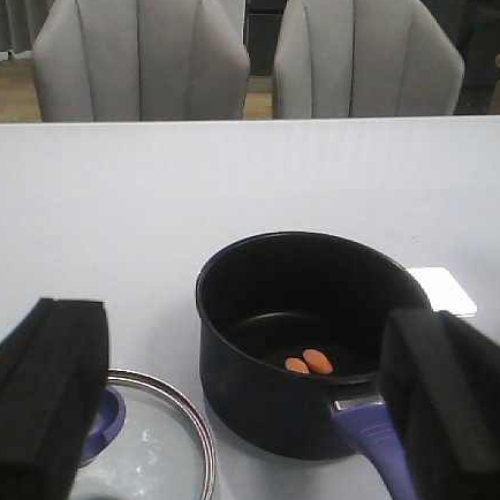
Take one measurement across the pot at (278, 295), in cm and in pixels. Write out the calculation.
True span ≈ 17.1 cm
Edge pixels: (297, 458), (319, 234)
Apparent span = sqrt((319 - 297)^2 + (458 - 234)^2) = 225 px
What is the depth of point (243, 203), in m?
0.704
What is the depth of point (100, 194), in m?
0.703
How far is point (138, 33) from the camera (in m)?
1.329
